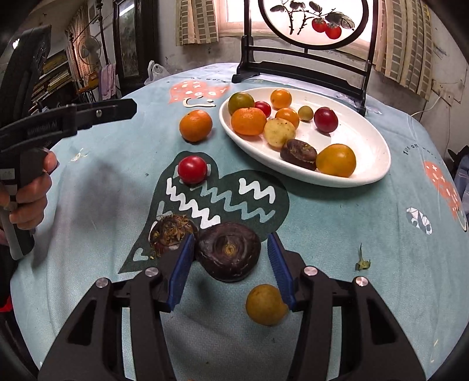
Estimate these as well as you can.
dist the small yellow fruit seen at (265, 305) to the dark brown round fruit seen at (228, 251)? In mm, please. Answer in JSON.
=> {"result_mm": 45}
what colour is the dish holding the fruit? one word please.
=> white
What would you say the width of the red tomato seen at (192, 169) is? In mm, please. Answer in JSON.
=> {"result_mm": 31}
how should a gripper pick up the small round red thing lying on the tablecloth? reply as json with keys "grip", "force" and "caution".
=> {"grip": "close the jaws evenly on opposite sides", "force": "light", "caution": "it's round and could roll or get squashed"}
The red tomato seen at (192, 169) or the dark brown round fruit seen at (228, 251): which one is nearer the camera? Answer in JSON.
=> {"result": "dark brown round fruit"}
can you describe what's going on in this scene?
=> a table covered with a patterned cloth has a white dish of small round fruits or tomatoes on it, with a few more loose on the cloth. black gripper jaws reach in from the bottom, and a hand on the left holds another black tool. behind the table there's a dark metal chair and a window with curtains.
